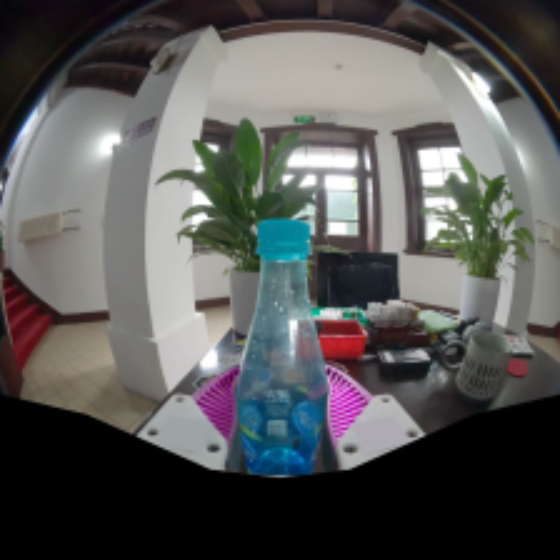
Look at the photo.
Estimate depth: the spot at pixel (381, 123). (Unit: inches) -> That's 125.6in.
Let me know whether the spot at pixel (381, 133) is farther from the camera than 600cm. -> No.
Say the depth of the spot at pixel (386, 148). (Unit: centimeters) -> Roughly 332.0cm.
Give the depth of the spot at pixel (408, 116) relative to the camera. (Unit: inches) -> Close to 113.2in.
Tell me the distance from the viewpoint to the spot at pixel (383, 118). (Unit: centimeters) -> Somewhere near 314.2cm.
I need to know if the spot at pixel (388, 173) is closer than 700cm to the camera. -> Yes.
